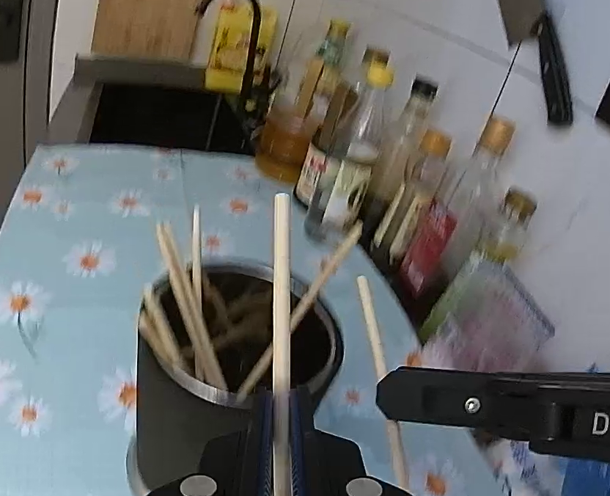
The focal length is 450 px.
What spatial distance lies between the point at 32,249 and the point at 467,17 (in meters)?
0.61

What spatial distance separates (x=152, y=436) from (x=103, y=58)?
106.2 cm

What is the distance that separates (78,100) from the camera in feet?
2.80

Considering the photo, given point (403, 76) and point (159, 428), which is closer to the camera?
point (159, 428)

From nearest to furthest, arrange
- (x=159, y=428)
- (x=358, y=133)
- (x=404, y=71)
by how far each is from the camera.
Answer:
1. (x=159, y=428)
2. (x=358, y=133)
3. (x=404, y=71)

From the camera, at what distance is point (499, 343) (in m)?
0.37

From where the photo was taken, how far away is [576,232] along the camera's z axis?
388 millimetres

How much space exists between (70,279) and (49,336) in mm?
82

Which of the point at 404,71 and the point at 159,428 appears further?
the point at 404,71

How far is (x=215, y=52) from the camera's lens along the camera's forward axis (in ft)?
3.47

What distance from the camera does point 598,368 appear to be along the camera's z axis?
0.35m

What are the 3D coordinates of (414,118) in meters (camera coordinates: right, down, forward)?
(0.140, -0.167, 0.553)

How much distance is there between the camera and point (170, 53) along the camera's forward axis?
105.4 cm

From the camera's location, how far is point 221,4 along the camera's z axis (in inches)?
39.96

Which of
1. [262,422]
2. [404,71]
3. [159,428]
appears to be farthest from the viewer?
[404,71]

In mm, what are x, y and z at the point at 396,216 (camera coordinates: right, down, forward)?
(116, -41, 568)

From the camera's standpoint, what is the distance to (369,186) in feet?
1.97

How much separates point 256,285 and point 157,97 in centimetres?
93.3

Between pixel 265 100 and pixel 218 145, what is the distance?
0.17m

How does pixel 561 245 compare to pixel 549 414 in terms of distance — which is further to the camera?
pixel 561 245

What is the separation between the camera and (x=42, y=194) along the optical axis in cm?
54.3

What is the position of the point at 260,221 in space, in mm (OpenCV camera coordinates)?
(-61, -36, 629)

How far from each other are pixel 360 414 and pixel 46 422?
0.914ft
